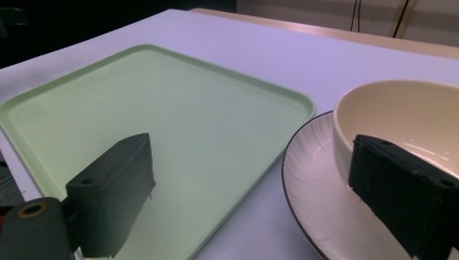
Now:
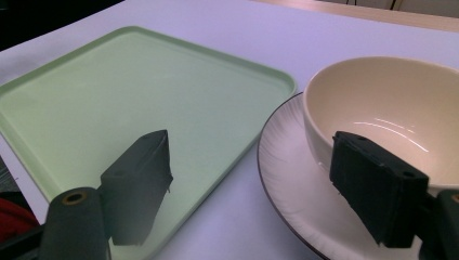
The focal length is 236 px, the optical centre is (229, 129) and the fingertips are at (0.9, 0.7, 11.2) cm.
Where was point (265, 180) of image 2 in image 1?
[291, 202]
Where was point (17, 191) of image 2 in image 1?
[14, 205]
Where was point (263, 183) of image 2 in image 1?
[289, 204]
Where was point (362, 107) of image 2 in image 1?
[390, 131]
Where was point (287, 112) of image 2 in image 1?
[309, 133]
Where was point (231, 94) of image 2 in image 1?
[247, 114]
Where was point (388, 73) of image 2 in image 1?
[418, 97]
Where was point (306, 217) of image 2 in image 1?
[337, 245]
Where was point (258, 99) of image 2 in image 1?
[275, 120]
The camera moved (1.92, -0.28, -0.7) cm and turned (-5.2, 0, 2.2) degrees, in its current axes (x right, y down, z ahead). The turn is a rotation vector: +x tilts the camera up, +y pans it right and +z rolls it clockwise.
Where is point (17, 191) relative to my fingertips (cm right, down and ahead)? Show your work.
Same point in image 1: (14, 205)
Lens distortion: small
Without the rotation = (14, 205) rotated by (5.2, 0, -2.2) degrees = (22, 190)
Shift in x = 22 - 17 = 5 px, too small to triangulate
Estimated depth: about 24.0 cm
Right of the camera = (x - centre x) * depth / focal length = (17 - 229) * 24.0 / 236 = -21.6 cm
Down from the camera = (y - centre y) * depth / focal length = (191 - 129) * 24.0 / 236 = 6.3 cm
Offset = (right, down, depth) - fingertips = (-21.6, 6.3, 24.0) - (0.9, 0.7, 11.2) = (-22.5, 5.6, 12.8) cm
If I closed now, would that point be between the fingertips? no
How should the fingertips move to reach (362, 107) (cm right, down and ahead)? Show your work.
Same point in image 1: (390, 131)
Lens distortion: small
Without the rotation = (390, 131) rotated by (5.2, 0, -2.2) degrees = (390, 103)
Shift in x = 390 - 362 = 28 px
Pixels from centre = 390 - 229 = 161 px
Depth = (focal length * move right - pixels from centre * move ahead) / shift = (236 * 1.92 - 161 * (-0.7)) / 28 = (453.12 - (-112.7)) / 28 = 565.82 / 28 = 20.2 cm
Right of the camera = (x - centre x) * depth / focal length = (362 - 229) * 20.2 / 236 = 11.4 cm
Down from the camera = (y - centre y) * depth / focal length = (107 - 129) * 20.2 / 236 = -1.9 cm
Offset = (right, down, depth) - fingertips = (11.4, -1.9, 20.2) - (0.9, 0.7, 11.2) = (10.5, -2.6, 9.0) cm
If I closed now, would that point be between the fingertips? no
